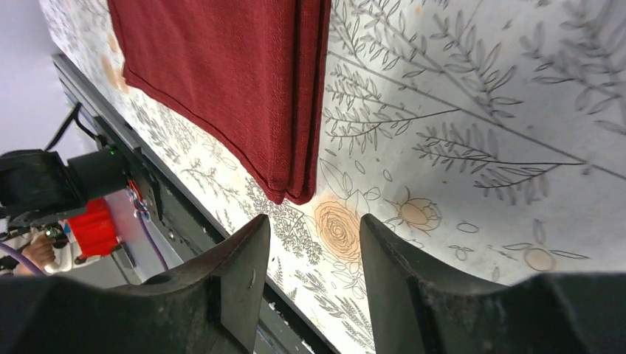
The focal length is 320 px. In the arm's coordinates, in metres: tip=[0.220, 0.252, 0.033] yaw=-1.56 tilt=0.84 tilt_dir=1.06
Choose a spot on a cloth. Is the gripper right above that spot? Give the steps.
Cloth: pixel (224, 57)
Spot straight below the gripper: (352, 197)
Offset right in the image: about -0.090 m
Offset up in the image: about 0.063 m
Image right, in the arm's axes = (cos(yaw), sin(yaw)) = (cos(-1.56), sin(-1.56)) = (0.011, -1.000)
Image up, in the arm's axes = (-sin(yaw), cos(yaw)) = (1.000, 0.011)
Move = offset right * image right + offset up * image up = -0.090 * (0.011, -1.000) + 0.063 * (1.000, 0.011) = (0.062, 0.091) m
New position = tip + move = (0.220, 0.252) + (0.062, 0.091) = (0.282, 0.343) m
Distance to move = sqrt(0.062^2 + 0.091^2) = 0.110 m
Lined up (within 0.02 m)? 0.110 >= 0.02, so no
